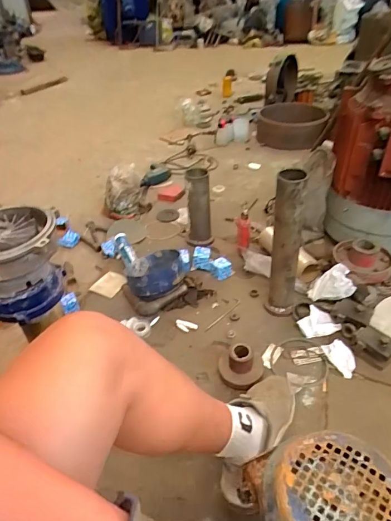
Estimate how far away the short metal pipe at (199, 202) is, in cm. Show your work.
Edge pixels: (197, 167), (200, 245)
Real span ≈ 29.5 cm
Apparent span = √((200 − 197)² + (245 − 167)²) = 78 px
Focal length ≈ 380 px
Distance from the camera = focal length × real span ÷ apparent span = 380 × 29.5 ÷ 78 = 143.7 cm
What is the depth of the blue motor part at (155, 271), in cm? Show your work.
Edge pixels: (128, 285), (182, 264)
Real span ≈ 19.5 cm
Apparent span = √((182 − 128)² + (285 − 264)²) = 58 px
Distance from the camera = focal length × real span ÷ apparent span = 380 × 19.5 ÷ 58 = 127.8 cm
